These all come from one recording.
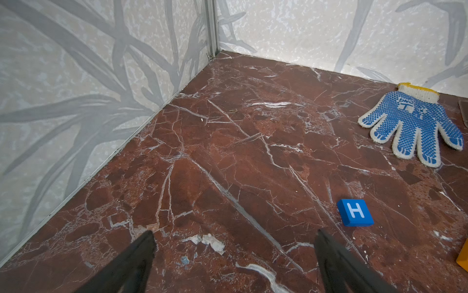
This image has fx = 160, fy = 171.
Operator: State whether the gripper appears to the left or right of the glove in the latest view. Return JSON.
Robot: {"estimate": "left"}
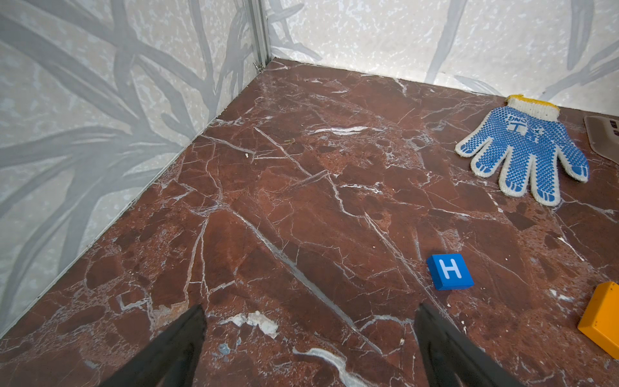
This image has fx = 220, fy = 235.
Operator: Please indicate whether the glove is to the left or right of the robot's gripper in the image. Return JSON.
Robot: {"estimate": "right"}
